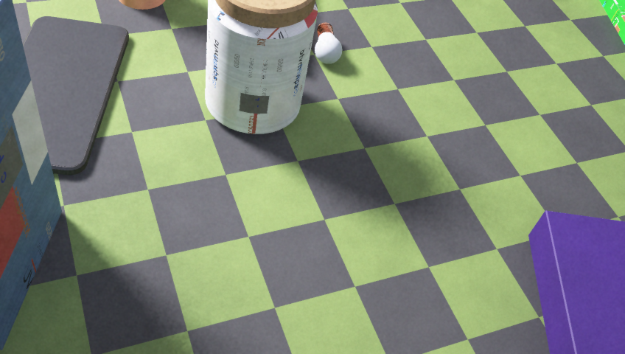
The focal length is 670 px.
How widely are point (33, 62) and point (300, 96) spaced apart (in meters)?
0.208

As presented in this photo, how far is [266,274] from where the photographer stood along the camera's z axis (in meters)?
0.438

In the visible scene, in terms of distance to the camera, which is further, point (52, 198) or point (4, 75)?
point (52, 198)

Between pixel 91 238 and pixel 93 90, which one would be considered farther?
pixel 93 90

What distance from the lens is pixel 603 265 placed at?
443mm

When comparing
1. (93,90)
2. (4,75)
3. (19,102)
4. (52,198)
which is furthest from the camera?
(93,90)

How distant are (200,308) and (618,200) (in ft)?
1.100

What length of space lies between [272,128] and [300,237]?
9.4 centimetres

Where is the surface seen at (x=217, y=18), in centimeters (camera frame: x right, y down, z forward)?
(-6.3, -10.4, 44.4)

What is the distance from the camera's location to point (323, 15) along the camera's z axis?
0.623 m

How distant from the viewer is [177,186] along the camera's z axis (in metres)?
0.473

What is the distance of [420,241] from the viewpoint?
1.553 feet

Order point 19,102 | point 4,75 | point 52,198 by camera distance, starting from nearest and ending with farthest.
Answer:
1. point 4,75
2. point 19,102
3. point 52,198

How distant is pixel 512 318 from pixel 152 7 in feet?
1.296

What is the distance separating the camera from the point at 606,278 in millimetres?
436

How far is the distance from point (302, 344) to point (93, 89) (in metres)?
0.253

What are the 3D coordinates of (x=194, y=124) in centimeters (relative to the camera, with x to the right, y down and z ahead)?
(-9.0, -4.0, 51.3)

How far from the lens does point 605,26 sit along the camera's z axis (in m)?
0.680

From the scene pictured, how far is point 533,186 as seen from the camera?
1.715ft

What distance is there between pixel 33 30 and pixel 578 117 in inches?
18.22

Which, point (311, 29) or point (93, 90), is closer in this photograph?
point (311, 29)

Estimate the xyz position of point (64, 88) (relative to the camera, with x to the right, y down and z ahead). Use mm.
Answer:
(-187, -67, 506)

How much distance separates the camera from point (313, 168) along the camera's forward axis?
0.502 m
